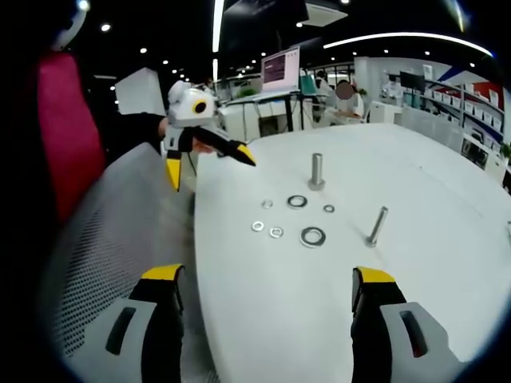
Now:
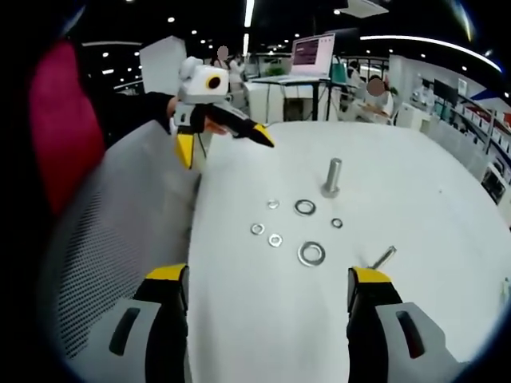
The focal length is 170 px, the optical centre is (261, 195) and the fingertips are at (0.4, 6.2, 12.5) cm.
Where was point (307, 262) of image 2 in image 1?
[309, 244]
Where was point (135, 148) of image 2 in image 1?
[132, 167]
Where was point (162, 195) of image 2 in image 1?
[158, 213]
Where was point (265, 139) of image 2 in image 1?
[246, 158]
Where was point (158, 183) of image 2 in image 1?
[154, 202]
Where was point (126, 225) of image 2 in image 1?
[129, 236]
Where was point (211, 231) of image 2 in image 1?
[213, 237]
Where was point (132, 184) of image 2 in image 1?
[132, 200]
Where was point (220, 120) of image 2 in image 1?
[207, 141]
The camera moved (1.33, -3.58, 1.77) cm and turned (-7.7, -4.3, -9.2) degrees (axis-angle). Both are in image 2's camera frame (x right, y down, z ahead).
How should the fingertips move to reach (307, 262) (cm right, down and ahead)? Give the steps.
In image 1: (309, 244)
Lens distortion: small
Without the rotation = (309, 244) rotated by (7.7, 4.3, 9.2) degrees = (315, 229)
Disparity in y = 229 - 262 = -33 px
Pixels from centre = 229 - 195 = 34 px
Depth = (focal length * move down - pixels from centre * move ahead) / disparity = (170 * (-3.58) - 34 * 1.77) / (-33) = (-608.6 - 60.18) / (-33) = -668.78 / (-33) = 20.3 cm
Right of the camera ~ 6.0 cm
Down from the camera ~ 8.7 cm
Offset = (right, down, depth) - fingertips = (6.0, 8.7, 20.3) - (0.4, 6.2, 12.5) = (5.6, 2.5, 7.8) cm
Is that point where the fingertips would close? no
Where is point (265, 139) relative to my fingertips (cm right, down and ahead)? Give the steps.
In image 1: (246, 158)
Lens distortion: small
Without the rotation = (246, 158) rotated by (7.7, 4.3, 9.2) degrees = (267, 132)
Disparity in y = 132 - 139 = -7 px, too small to triangulate
Depth ~ 26.7 cm
Right of the camera ~ 0.7 cm
Down from the camera ~ -9.2 cm
Offset = (right, down, depth) - fingertips = (0.7, -9.2, 26.7) - (0.4, 6.2, 12.5) = (0.3, -15.4, 14.2) cm
Is that point where the fingertips would close? no
